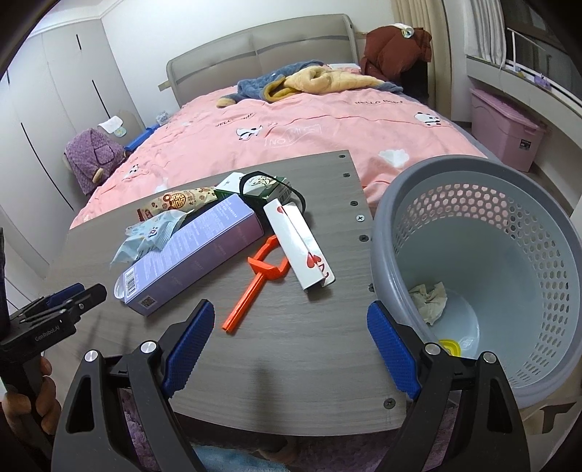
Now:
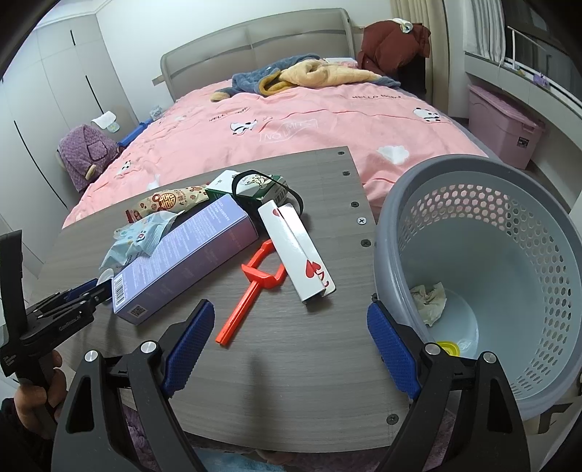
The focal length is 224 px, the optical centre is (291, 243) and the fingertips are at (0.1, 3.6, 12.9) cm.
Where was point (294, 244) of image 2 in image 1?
[297, 238]
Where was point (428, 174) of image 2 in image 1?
[424, 173]
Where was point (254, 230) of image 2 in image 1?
[260, 226]
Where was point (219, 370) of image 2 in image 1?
[224, 356]
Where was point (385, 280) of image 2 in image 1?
[382, 280]
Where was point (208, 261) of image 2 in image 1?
[217, 255]
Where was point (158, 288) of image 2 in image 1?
[168, 280]
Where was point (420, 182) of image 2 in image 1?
[416, 181]
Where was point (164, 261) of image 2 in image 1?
[174, 254]
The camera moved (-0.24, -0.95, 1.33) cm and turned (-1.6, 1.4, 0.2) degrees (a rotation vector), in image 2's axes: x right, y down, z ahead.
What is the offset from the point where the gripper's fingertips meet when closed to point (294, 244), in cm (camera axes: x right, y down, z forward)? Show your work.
In image 1: (297, 238)
Lens distortion: small
Corrected for the turn = (297, 238) rotated by (1.6, -1.4, -0.2) degrees = (291, 232)
Shift in y = 232 − 244 = -12 px
Pixels from centre = 232 − 243 = -11 px
Depth = (focal length × move down − pixels from centre × move ahead) ÷ shift = (224 × (-0.95) − (-11) × 1.33) ÷ (-12) = (-212.8 − (-14.63)) ÷ (-12) = -198.17 ÷ (-12) = 16.5 cm
Right of the camera = (x − centre x) × depth ÷ focal length = (294 − 291) × 16.5 ÷ 224 = 0.2 cm
Down from the camera = (y − centre y) × depth ÷ focal length = (244 − 243) × 16.5 ÷ 224 = 0.1 cm
Offset = (right, down, depth) − fingertips = (0.2, 0.1, 16.5) − (0.1, 3.6, 12.9) = (0.1, -3.5, 3.6) cm
Would closing now pinch that exact spot? no
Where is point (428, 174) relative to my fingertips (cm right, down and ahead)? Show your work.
In image 1: (424, 173)
Lens distortion: too large to triangulate
Depth by eye ≈ 18.6 cm
Right of the camera ≈ 13.8 cm
Down from the camera ≈ -7.0 cm
Offset = (right, down, depth) − fingertips = (13.8, -7.0, 18.6) − (0.1, 3.6, 12.9) = (13.7, -10.6, 5.7) cm
Would closing now pinch that exact spot? no
